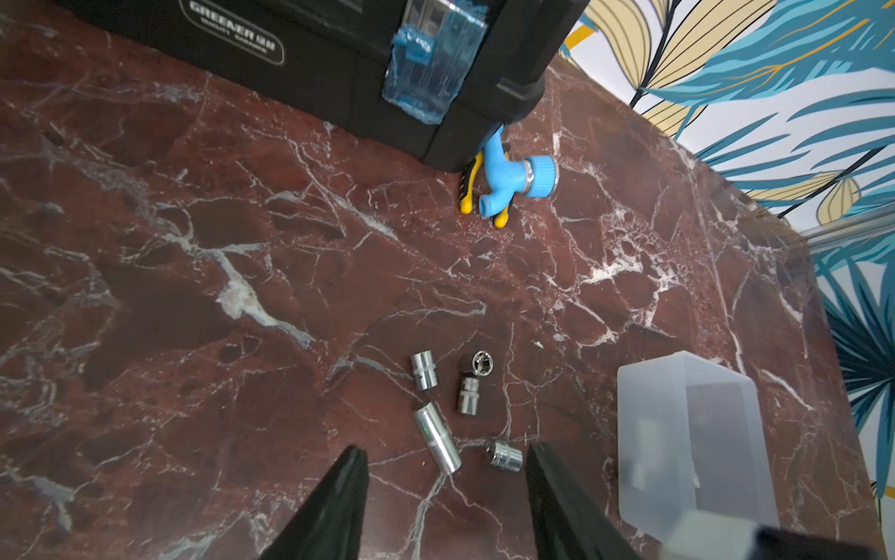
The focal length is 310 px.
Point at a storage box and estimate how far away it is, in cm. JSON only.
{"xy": [669, 430], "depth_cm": 26.0}
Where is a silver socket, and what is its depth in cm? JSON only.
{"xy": [430, 421], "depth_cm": 22.6}
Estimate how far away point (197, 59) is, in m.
0.233
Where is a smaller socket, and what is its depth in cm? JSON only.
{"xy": [467, 403], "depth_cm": 24.3}
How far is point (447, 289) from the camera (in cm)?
27.8
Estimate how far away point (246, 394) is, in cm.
19.9
